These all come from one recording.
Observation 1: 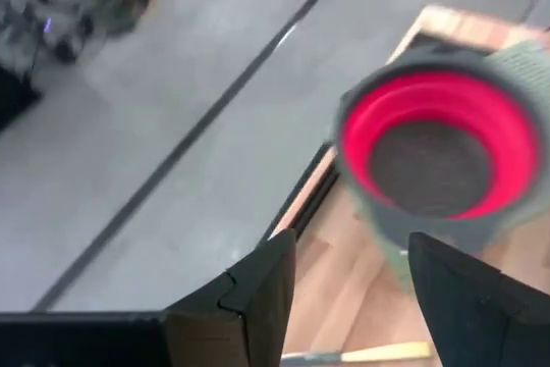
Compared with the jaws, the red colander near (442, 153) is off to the right.
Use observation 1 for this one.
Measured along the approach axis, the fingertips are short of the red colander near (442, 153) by 274 mm.
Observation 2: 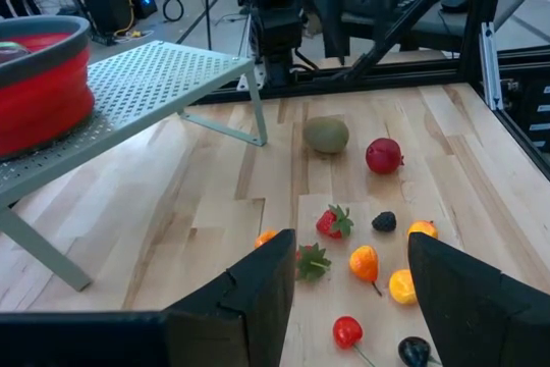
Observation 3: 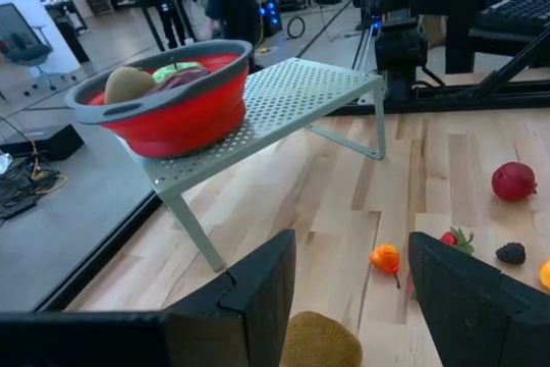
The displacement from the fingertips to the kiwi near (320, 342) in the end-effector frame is 13 mm to the left, 151 mm down and 108 mm forward.
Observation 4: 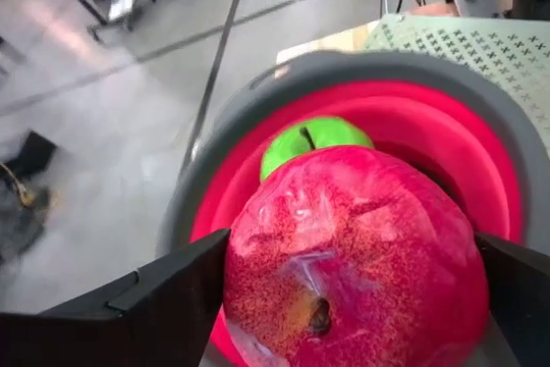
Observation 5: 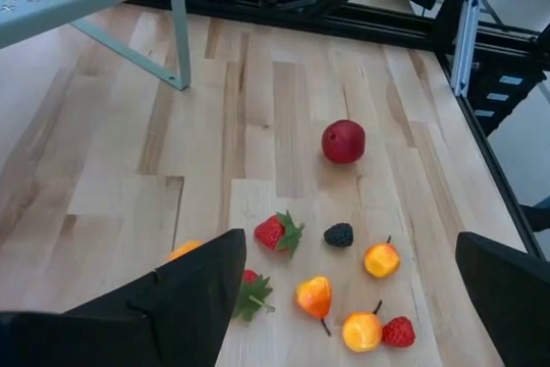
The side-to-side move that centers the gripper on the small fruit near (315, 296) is 16 mm to the left.
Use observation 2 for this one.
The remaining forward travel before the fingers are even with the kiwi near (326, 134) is 367 mm.
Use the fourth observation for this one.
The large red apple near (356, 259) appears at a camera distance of 72 mm.
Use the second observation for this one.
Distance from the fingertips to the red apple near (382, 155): 326 mm.
